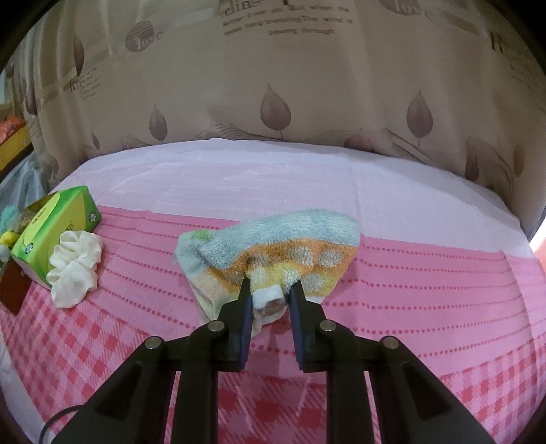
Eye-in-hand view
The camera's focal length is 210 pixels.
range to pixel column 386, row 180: 25.9cm
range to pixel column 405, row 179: 26.3cm
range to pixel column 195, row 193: 25.3cm
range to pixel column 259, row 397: 9.7cm
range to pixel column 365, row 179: 26.1cm
